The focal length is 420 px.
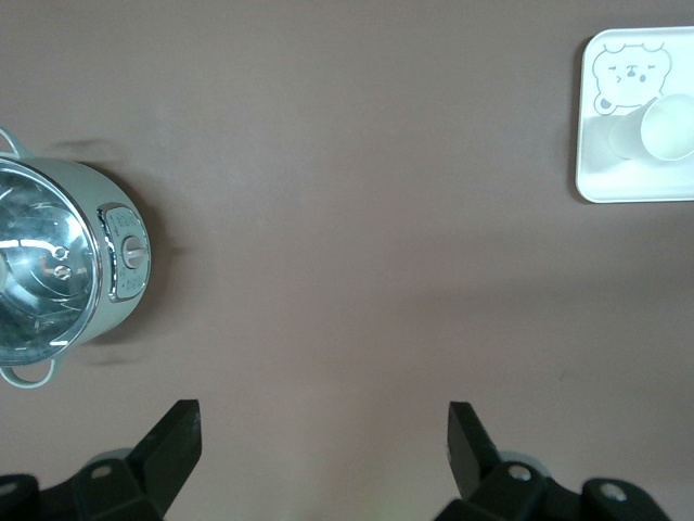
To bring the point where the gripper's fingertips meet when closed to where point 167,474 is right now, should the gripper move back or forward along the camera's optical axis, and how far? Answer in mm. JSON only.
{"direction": "back", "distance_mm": 39}

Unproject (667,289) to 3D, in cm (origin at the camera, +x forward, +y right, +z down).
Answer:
(60.1, 45.7, 3.5)

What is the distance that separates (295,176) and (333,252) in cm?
11.8

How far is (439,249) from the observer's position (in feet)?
1.952

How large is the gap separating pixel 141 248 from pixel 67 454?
0.382m

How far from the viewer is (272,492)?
2.158ft

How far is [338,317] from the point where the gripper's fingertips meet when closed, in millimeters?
448

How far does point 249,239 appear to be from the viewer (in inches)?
23.47

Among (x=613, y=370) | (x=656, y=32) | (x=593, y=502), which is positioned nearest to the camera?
(x=593, y=502)

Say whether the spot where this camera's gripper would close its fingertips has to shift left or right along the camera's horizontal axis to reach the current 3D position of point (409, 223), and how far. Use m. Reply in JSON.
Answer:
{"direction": "right", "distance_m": 0.093}

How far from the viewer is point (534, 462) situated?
644mm

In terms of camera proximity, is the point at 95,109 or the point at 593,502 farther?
the point at 95,109

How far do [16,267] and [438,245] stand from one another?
1.844 ft

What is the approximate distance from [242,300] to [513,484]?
547 mm

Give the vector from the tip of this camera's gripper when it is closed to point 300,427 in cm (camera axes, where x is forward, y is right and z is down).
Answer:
(47.5, -6.5, 18.5)

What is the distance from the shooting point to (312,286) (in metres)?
0.605

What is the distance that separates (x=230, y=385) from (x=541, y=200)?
52.5 centimetres

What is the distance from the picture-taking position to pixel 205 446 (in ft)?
2.122

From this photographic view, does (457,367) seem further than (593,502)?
Yes

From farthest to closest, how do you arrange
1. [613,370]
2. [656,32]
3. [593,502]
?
[613,370]
[656,32]
[593,502]

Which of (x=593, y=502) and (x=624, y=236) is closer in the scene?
(x=593, y=502)

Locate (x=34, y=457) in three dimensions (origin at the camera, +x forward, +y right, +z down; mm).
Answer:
(652, -494, 300)

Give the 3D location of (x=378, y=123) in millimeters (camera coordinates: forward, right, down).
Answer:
(569, 39, -193)

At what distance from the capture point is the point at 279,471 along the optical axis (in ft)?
2.139

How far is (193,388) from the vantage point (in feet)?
2.073

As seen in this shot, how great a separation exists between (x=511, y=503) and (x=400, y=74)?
1.838ft

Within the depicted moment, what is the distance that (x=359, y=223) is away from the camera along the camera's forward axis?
0.591 meters
